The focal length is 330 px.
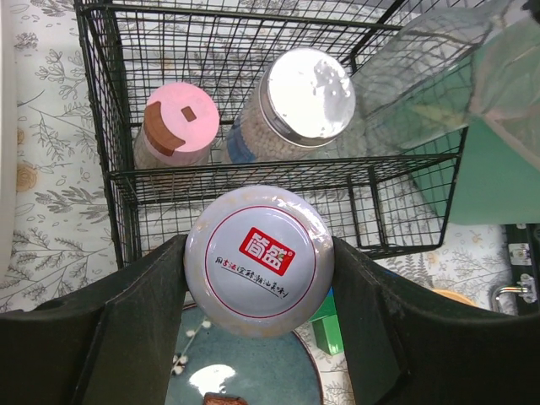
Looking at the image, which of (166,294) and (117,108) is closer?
(166,294)

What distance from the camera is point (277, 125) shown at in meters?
0.190

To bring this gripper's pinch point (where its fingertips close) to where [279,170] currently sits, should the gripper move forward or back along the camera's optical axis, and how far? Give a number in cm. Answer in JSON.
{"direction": "forward", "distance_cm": 8.1}

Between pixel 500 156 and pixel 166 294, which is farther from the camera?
pixel 500 156

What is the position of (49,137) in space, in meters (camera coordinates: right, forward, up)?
(-0.207, 0.316, 0.065)

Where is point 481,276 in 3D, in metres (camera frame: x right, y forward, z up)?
(0.288, 0.432, -0.093)

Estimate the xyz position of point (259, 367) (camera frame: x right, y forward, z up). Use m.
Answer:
(-0.004, 0.330, -0.162)

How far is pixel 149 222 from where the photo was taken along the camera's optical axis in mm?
330

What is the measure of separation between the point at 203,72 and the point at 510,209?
352 millimetres

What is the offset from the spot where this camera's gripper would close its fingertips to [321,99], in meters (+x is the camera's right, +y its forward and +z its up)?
(0.035, 0.042, 0.080)

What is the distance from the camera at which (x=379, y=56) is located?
200 millimetres

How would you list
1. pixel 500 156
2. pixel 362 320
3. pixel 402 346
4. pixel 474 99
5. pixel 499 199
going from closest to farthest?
pixel 402 346 < pixel 362 320 < pixel 474 99 < pixel 500 156 < pixel 499 199

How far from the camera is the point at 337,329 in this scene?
1.098 ft

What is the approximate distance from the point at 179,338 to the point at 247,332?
0.696 feet

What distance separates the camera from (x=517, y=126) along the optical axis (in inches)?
9.69

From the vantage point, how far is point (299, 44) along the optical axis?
41.2 centimetres

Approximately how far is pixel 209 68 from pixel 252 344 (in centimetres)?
29.9

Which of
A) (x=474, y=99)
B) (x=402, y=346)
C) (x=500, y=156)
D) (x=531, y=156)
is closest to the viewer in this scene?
(x=402, y=346)

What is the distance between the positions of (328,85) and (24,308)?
0.316 metres

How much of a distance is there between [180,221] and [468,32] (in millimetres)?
277

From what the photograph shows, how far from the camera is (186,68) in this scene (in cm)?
36.1

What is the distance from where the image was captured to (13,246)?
29.7 centimetres

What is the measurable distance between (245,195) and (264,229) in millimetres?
15

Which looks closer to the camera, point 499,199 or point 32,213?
point 32,213

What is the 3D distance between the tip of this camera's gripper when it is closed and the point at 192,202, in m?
0.210

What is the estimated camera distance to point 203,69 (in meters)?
0.351

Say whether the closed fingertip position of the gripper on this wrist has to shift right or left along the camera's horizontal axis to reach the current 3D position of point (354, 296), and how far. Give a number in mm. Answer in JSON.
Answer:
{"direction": "right", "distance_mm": 31}
